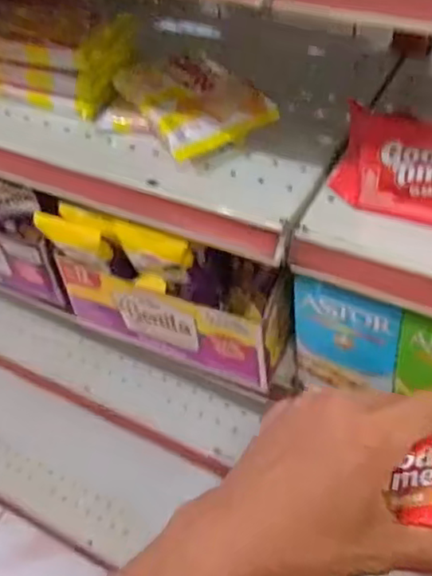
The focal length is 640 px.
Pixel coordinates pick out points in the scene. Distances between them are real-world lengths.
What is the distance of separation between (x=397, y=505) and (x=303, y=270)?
0.176 m

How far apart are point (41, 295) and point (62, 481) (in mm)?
547

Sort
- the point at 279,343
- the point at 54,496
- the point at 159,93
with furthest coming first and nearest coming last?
the point at 54,496
the point at 279,343
the point at 159,93

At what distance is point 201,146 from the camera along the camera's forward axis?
49.3cm

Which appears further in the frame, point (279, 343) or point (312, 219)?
point (279, 343)

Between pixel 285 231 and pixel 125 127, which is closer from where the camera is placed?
pixel 285 231

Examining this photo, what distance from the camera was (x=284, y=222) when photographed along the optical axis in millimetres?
453

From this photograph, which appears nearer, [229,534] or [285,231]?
[229,534]

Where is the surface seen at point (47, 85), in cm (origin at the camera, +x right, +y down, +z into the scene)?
(-15.2, -18.3, 55.5)

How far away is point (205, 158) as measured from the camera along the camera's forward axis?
515mm

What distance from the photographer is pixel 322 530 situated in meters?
0.313

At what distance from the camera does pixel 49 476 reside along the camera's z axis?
114.9cm

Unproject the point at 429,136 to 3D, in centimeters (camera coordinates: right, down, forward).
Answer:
(14.0, -9.9, 40.2)

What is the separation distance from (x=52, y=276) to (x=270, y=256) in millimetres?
268

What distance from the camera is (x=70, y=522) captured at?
44.26 inches

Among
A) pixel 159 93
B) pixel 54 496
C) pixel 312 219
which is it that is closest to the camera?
pixel 312 219

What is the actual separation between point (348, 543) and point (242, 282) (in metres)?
0.305

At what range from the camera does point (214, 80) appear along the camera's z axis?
1.747ft

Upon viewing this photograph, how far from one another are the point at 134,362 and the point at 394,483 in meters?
0.595

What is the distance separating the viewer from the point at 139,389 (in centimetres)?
90.9

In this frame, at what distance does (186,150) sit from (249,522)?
10.96 inches

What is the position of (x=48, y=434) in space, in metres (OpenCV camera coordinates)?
(-0.290, 0.247, 1.170)

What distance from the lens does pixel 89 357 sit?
3.013 ft
